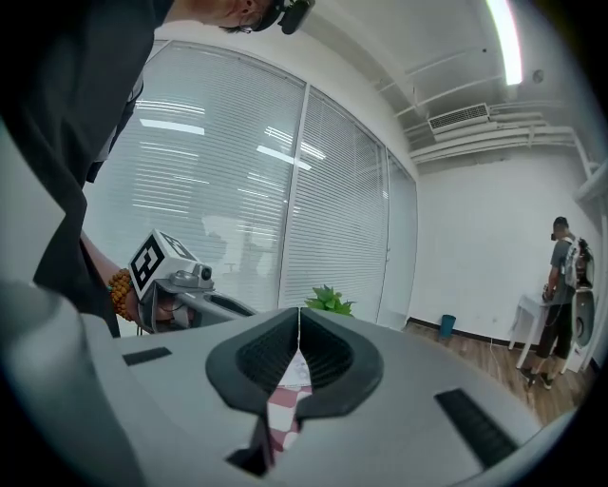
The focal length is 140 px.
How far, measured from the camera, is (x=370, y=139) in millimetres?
1223

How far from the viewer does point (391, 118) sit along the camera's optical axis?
1578 mm

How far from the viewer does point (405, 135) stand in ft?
6.06

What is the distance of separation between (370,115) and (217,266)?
196.5 centimetres

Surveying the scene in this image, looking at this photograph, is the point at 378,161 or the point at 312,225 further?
the point at 378,161

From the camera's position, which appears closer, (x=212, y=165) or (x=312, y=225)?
(x=212, y=165)

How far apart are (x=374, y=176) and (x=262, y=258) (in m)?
1.24

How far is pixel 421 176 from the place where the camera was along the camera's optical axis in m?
2.04

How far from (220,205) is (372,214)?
1146 mm

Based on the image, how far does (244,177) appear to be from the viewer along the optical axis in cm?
62.0

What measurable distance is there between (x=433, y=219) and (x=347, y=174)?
6.498 feet

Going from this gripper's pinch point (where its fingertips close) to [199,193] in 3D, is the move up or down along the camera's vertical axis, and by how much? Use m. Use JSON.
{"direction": "up", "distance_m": 0.250}

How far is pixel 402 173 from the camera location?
1634mm

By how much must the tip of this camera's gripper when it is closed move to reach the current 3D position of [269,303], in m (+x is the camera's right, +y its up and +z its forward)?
(-0.173, -0.277, 0.586)

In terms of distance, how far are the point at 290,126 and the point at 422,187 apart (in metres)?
2.52

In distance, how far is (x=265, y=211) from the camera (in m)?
0.68

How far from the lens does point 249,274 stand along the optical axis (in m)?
0.64

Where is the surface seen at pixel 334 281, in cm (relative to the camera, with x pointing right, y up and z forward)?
(20.6, -27.7, 93.1)

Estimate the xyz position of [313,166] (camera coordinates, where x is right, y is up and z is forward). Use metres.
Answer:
(0.054, 0.450, 0.830)

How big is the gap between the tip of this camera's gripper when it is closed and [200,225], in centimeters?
61.0

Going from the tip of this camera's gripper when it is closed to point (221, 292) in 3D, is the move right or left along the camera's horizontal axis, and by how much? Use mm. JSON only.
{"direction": "left", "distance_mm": 362}

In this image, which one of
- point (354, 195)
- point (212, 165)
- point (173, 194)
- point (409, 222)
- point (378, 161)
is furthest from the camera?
point (409, 222)

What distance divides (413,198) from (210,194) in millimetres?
2527

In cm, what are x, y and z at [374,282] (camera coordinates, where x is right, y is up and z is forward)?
(64.7, -38.8, 121.1)

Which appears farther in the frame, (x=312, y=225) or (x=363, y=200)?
(x=363, y=200)

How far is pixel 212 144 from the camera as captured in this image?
0.53 m

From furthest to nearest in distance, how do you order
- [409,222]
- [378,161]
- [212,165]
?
[409,222]
[378,161]
[212,165]
